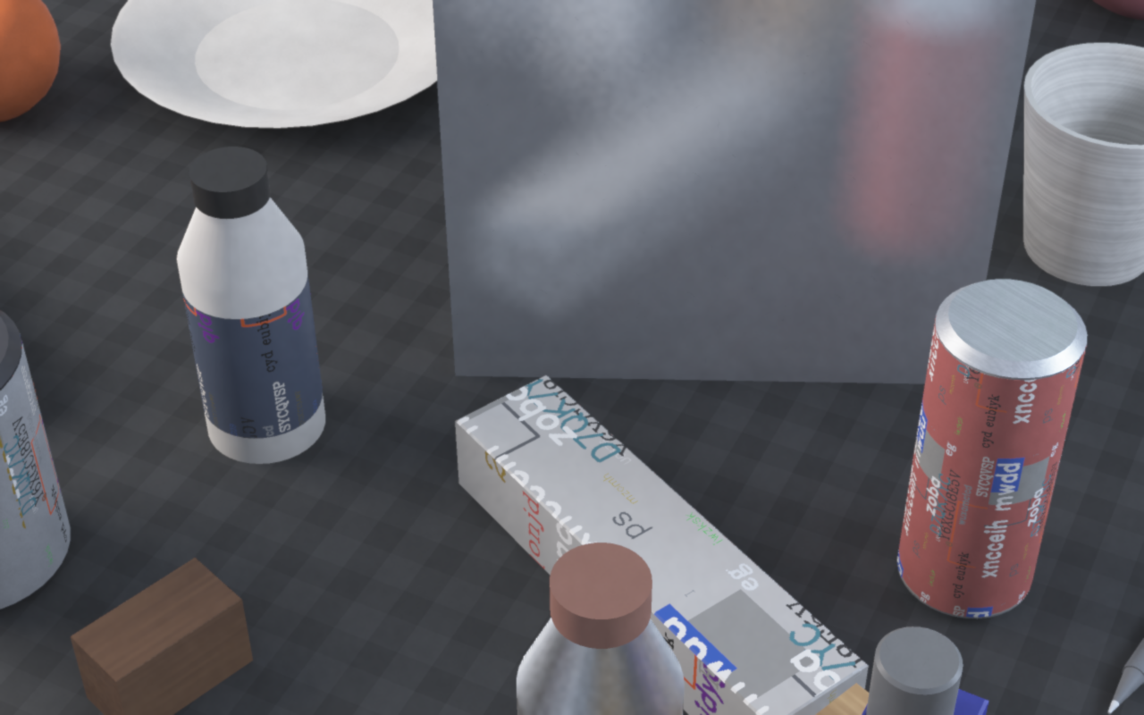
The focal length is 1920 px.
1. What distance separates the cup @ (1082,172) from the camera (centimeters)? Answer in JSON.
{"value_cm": 85.2}
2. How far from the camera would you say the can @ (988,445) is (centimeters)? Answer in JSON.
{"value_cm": 68.3}
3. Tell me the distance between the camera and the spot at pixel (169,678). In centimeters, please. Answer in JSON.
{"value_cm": 70.4}
